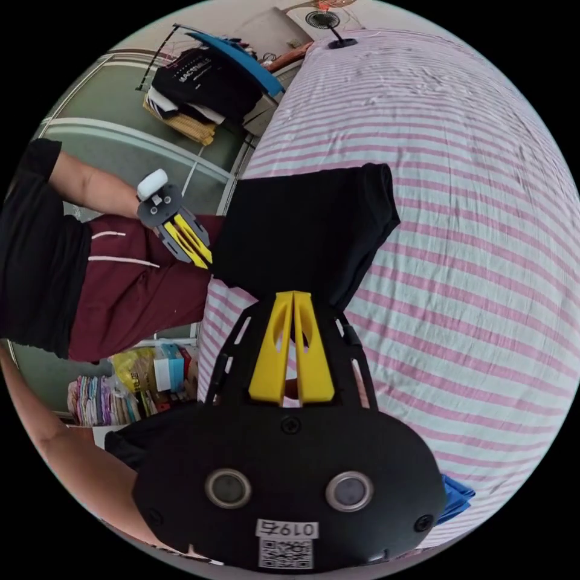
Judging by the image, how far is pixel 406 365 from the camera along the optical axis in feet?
0.577

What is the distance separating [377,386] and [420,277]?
15.3 centimetres

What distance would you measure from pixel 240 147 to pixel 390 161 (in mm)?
1934

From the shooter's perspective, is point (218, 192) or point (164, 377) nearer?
point (164, 377)

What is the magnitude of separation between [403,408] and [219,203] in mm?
1865

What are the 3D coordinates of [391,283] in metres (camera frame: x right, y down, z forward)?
(0.128, -0.013, 0.198)

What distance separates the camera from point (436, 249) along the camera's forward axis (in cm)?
16.4

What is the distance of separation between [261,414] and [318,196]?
28.7 cm

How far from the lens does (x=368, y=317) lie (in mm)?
213

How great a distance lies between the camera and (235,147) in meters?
1.335

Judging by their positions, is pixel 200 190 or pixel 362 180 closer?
pixel 362 180

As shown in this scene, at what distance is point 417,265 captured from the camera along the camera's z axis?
17.9 cm

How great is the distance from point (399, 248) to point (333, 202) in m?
0.117

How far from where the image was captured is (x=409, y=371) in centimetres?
17.2

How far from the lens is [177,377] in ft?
3.439

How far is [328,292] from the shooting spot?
0.217 metres

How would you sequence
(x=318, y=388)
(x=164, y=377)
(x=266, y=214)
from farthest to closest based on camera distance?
(x=164, y=377), (x=266, y=214), (x=318, y=388)

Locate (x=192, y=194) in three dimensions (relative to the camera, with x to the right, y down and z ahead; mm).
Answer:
(-895, -886, 1213)

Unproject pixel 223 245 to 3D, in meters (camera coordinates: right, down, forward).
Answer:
(-0.164, -0.114, 0.373)

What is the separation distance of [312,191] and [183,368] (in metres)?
1.417

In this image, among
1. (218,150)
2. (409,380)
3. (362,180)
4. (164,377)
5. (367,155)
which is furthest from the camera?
(218,150)

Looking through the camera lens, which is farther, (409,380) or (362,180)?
(362,180)

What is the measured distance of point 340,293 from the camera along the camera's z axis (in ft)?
0.691
